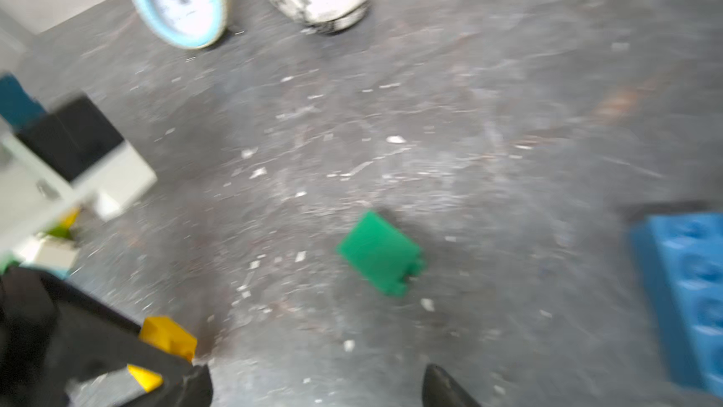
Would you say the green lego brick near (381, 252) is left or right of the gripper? Right
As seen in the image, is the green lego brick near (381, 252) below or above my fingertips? Above
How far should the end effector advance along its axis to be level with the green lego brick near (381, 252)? About 3.0 inches
